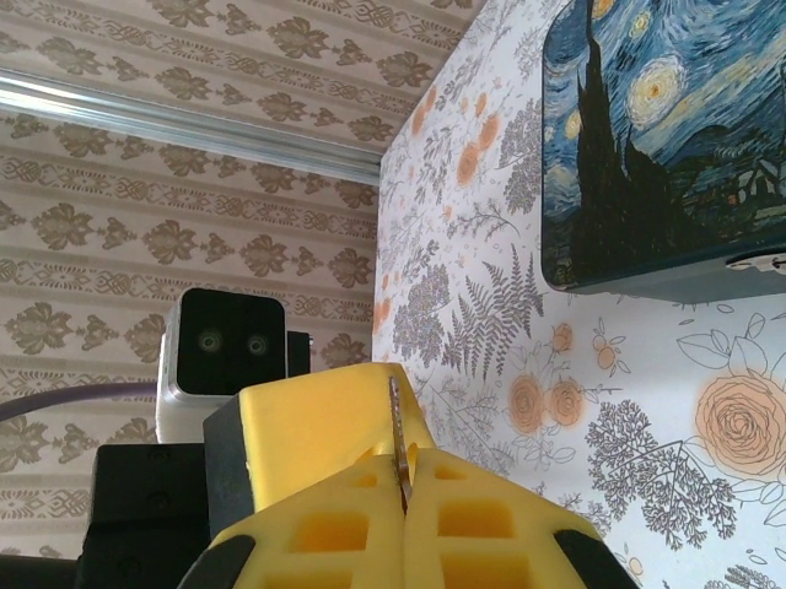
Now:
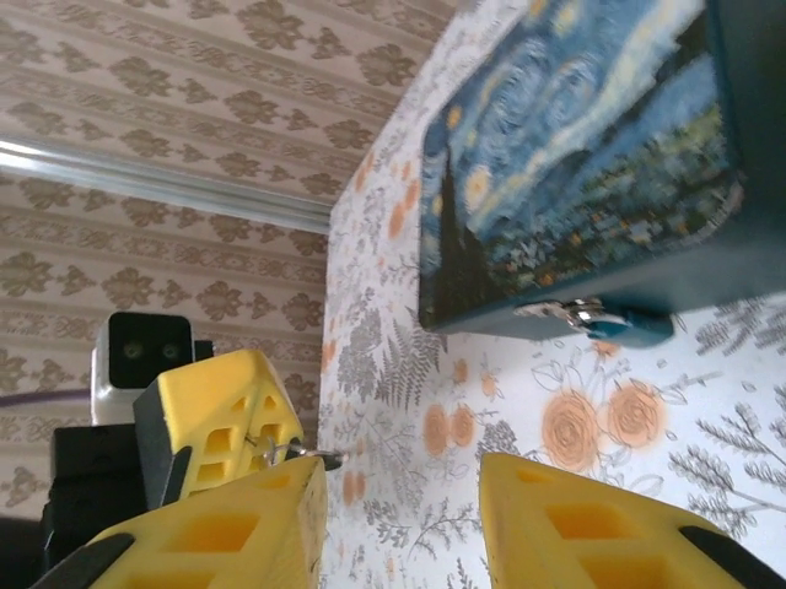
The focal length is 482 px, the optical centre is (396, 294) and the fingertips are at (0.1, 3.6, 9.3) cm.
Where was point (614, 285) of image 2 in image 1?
out of view
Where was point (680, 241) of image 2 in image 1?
out of view
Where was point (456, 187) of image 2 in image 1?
[610, 96]
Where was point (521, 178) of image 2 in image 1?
[754, 63]
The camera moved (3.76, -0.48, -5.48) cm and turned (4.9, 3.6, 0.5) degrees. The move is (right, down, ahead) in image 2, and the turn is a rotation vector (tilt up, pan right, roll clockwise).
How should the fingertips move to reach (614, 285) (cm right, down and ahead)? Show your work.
In image 1: out of view, so can't triangulate
Depth by eye ≈ 15.5 cm
Right of the camera = (x - centre x) · depth / focal length = (614 - 396) · 15.5 / 482 = 7.0 cm
Down from the camera = (y - centre y) · depth / focal length = (285 - 294) · 15.5 / 482 = -0.3 cm
Offset = (right, down, depth) - fingertips = (7.0, -0.3, 15.5) - (0.1, 3.6, 9.3) = (6.9, -3.9, 6.2) cm
Would the fingertips close on that exact spot? no
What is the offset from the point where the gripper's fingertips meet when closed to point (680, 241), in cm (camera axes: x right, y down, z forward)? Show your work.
In image 1: out of view, so can't triangulate
Depth by eye ≈ 12.4 cm
Right of the camera = (x - centre x) · depth / focal length = (680 - 396) · 12.4 / 482 = 7.3 cm
Down from the camera = (y - centre y) · depth / focal length = (241 - 294) · 12.4 / 482 = -1.4 cm
Offset = (right, down, depth) - fingertips = (7.3, -1.4, 12.4) - (0.1, 3.6, 9.3) = (7.2, -5.0, 3.1) cm
Would the fingertips close on that exact spot? no
